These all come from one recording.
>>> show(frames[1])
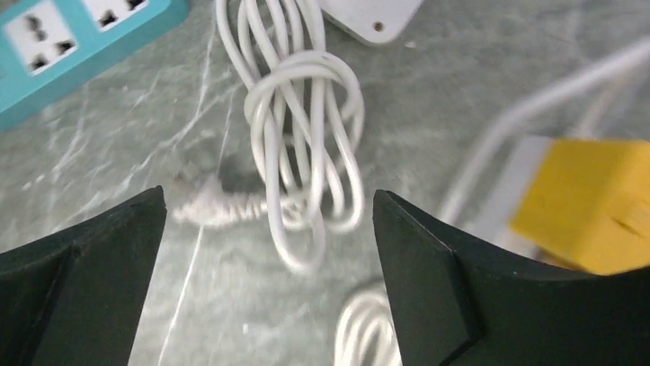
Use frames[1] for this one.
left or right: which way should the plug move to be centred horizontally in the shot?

right

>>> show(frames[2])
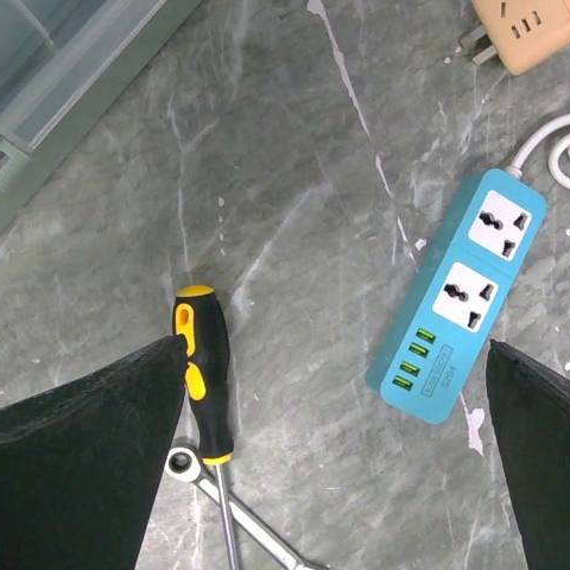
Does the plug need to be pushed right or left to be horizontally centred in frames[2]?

left

